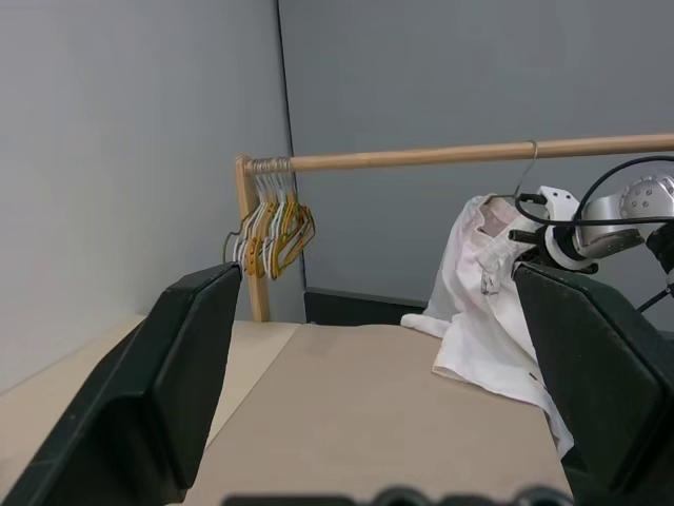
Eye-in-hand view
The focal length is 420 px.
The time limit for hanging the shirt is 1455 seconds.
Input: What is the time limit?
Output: 1455 seconds
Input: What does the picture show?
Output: A white shirt hangs from a wooden rail beside a robot arm, with a bunch of empty hangers at the rail's left end.
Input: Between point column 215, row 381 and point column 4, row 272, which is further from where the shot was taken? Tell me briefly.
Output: point column 4, row 272
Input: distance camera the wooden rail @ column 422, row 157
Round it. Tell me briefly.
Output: Estimated at 26 in.
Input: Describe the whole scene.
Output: A wooden clothes rail stands in front of plain grey walls, with white and yellow hangers bunched at its left end and a white shirt hanging further right. A robot arm with black cables is next to the shirt, which drapes onto a tan surface. Large dark gripper fingers frame the view on both sides.
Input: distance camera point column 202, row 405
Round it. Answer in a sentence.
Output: It's about 3 in away.
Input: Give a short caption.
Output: White shirt on a clothes rail
